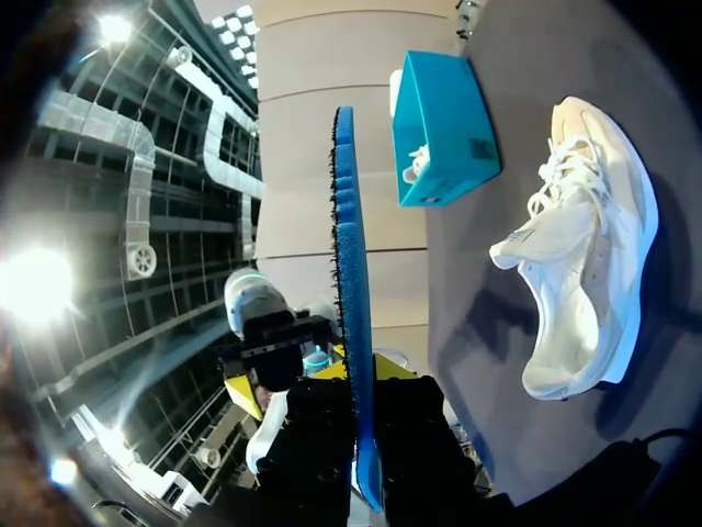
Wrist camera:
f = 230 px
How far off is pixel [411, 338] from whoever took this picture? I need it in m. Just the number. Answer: 2.041
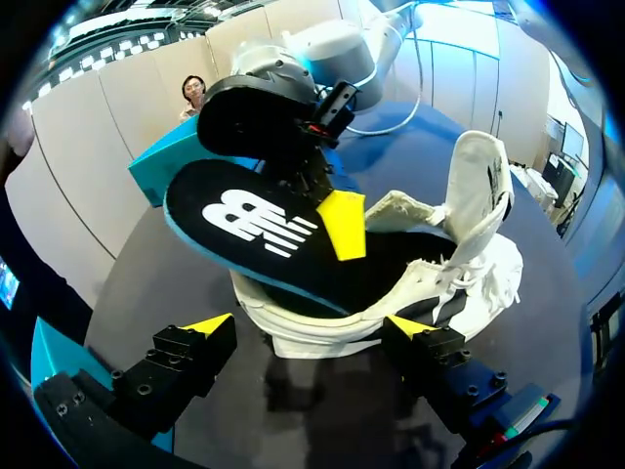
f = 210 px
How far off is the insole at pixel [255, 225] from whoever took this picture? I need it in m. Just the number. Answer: 0.099
